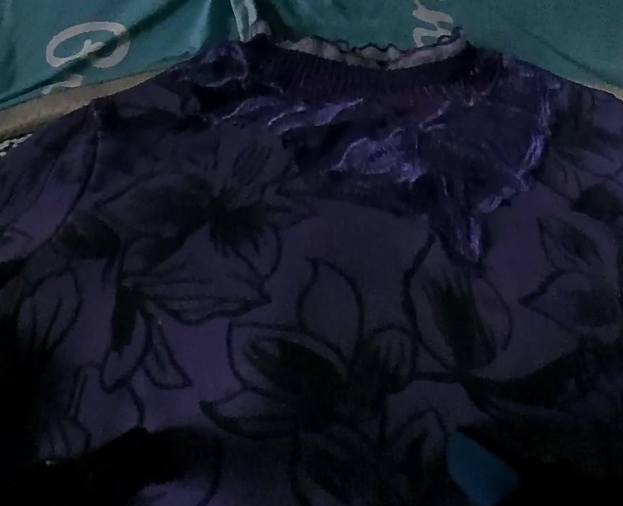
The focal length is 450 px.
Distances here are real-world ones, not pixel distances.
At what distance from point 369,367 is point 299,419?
32mm

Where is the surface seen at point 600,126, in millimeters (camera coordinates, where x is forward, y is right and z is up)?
(279, 213, 103)

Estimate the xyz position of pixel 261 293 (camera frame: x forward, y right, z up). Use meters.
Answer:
(0.174, -0.019, -0.016)

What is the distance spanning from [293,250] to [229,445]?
86 millimetres

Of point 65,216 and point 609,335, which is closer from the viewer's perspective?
point 609,335

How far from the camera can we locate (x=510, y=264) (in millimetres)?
192

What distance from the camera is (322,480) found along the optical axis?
0.415 feet

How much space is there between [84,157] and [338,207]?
0.493 ft

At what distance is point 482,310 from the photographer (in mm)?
176

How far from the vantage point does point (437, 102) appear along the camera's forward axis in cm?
26.3

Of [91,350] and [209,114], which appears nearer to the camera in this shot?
[91,350]

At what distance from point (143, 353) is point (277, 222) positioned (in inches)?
3.22

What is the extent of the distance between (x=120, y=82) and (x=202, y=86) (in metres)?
0.092

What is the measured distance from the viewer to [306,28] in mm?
324

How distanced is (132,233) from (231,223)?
4.6cm

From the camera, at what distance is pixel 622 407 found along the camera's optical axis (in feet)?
0.469

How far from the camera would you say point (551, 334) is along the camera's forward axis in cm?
16.8

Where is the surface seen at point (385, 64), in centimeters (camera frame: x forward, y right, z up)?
(30.9, 5.4, 14.0)

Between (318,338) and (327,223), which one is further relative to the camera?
(327,223)

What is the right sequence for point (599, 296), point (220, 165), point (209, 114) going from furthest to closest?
1. point (209, 114)
2. point (220, 165)
3. point (599, 296)

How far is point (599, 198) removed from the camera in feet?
0.727

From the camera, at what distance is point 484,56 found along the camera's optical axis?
0.305 m

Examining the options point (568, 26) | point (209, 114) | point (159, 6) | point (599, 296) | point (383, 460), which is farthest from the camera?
point (568, 26)
